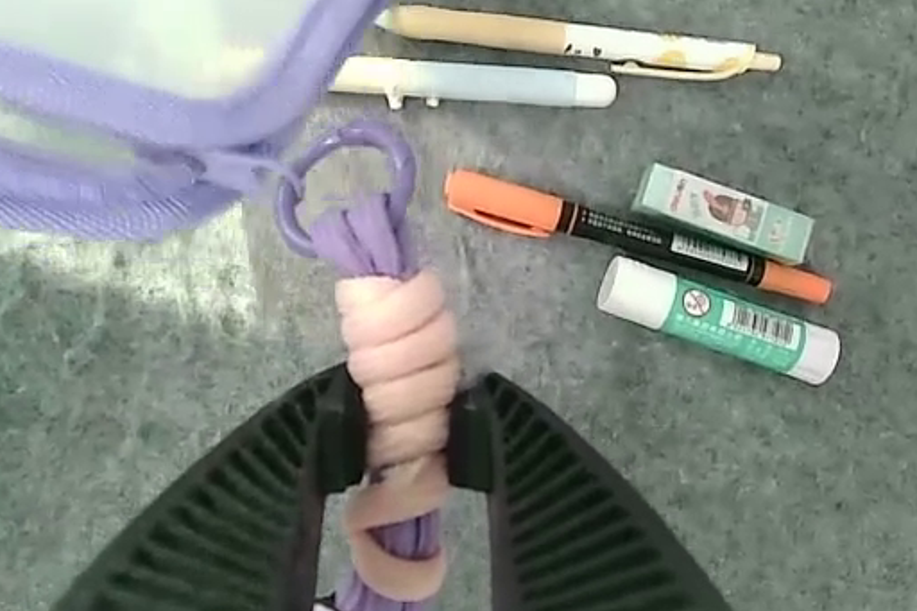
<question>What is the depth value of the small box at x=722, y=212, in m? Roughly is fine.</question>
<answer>About 0.27 metres.</answer>
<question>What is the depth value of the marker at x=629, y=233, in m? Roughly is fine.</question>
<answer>About 0.28 metres.</answer>
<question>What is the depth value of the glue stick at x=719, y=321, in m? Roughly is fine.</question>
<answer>About 0.27 metres.</answer>
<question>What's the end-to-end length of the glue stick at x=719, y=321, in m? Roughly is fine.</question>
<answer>close to 0.08 metres</answer>
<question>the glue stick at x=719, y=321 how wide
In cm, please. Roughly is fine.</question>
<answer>Probably around 2 centimetres.</answer>
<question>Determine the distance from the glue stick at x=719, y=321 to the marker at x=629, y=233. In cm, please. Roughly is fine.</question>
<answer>4 centimetres or so.</answer>
